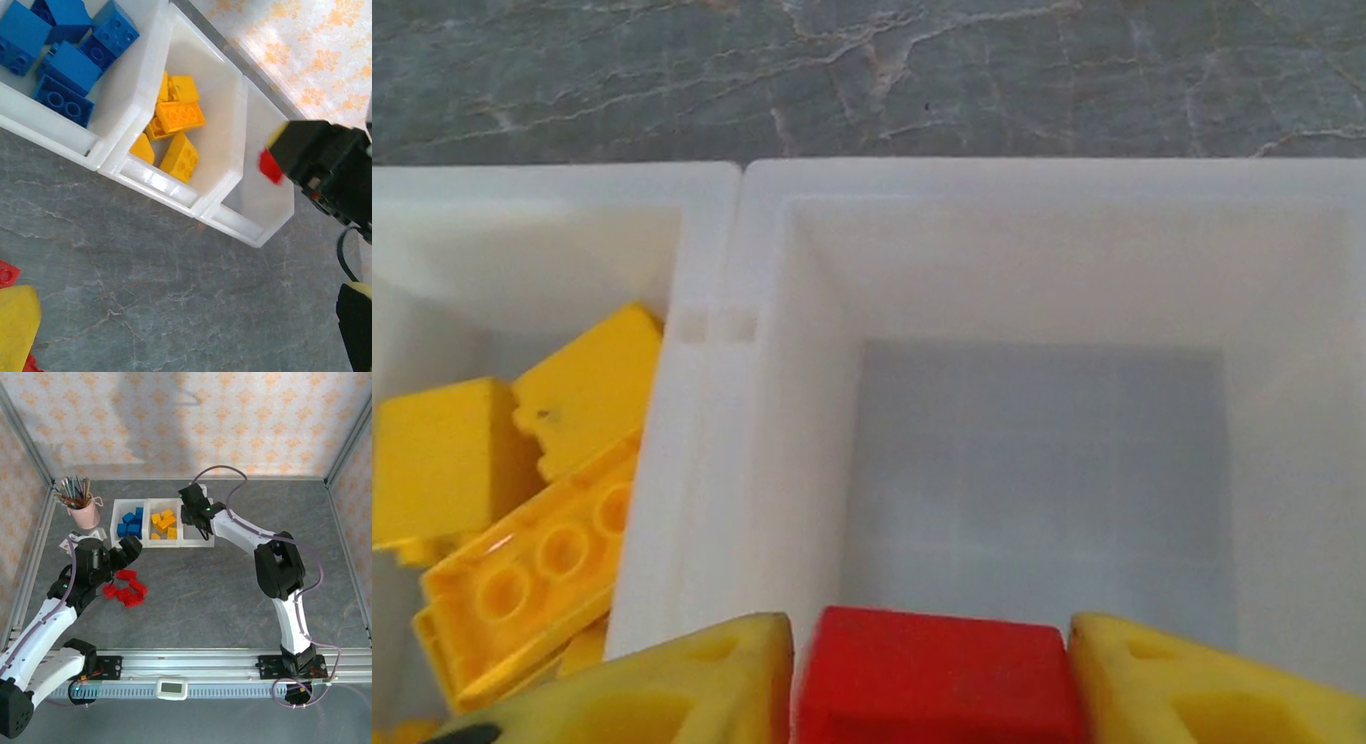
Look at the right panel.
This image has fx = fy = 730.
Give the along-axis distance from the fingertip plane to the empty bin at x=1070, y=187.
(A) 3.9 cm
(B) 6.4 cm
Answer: (B)
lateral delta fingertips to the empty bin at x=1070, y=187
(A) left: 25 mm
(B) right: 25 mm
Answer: (B)
